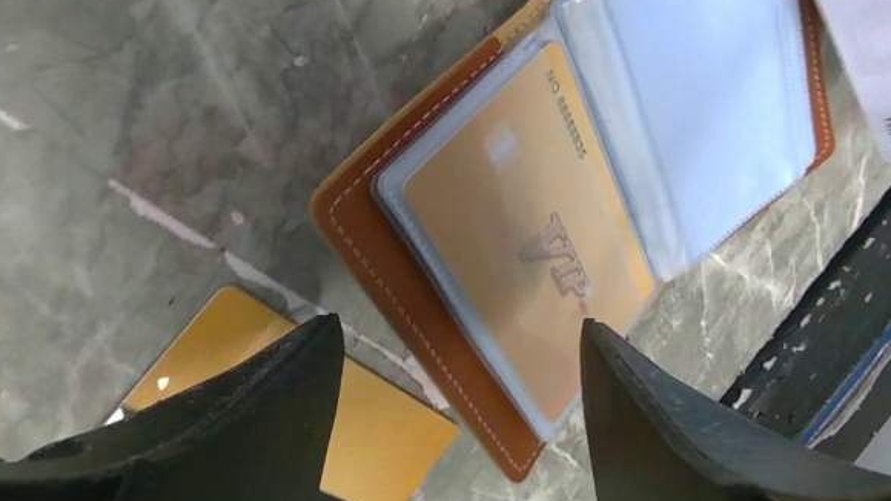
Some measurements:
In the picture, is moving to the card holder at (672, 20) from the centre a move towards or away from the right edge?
Towards

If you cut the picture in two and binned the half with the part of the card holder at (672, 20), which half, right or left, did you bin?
Right

